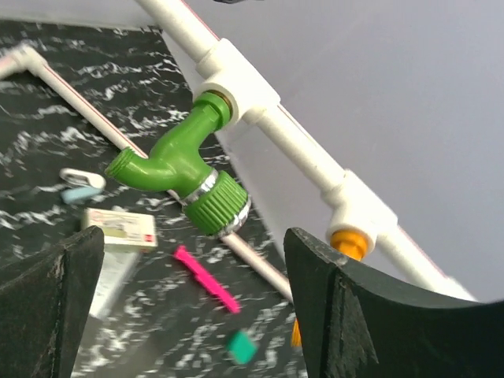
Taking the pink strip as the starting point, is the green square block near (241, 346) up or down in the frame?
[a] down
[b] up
a
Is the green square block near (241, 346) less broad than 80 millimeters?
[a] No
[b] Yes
b
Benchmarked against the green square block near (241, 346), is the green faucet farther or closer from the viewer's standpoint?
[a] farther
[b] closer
b
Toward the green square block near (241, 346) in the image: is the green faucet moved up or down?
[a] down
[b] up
a
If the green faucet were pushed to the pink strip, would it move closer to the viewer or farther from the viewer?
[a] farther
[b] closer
a
